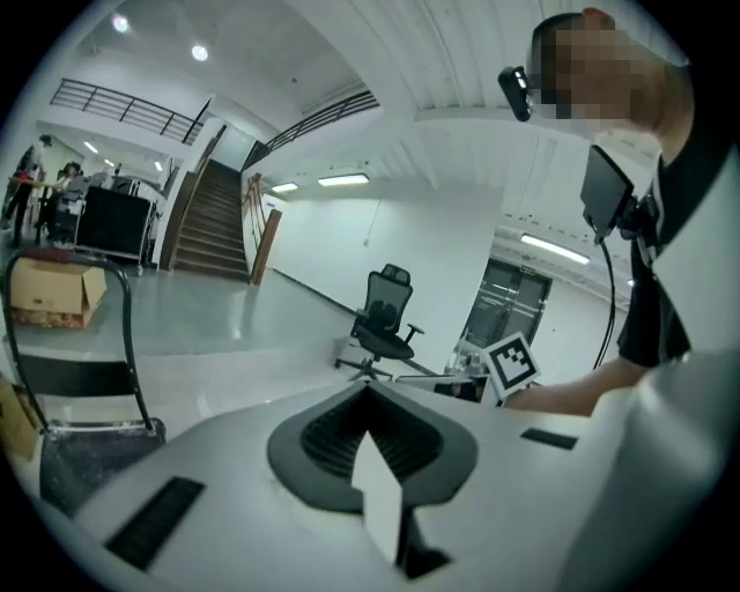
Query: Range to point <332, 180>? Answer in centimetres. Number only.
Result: 282.6
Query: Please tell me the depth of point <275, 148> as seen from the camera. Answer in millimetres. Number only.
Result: 3384
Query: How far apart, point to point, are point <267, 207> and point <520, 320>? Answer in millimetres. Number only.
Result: 7213
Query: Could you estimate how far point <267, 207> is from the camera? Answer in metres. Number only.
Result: 4.009
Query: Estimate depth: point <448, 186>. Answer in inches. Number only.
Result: 90.0
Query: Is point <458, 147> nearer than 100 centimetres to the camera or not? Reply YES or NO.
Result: NO.
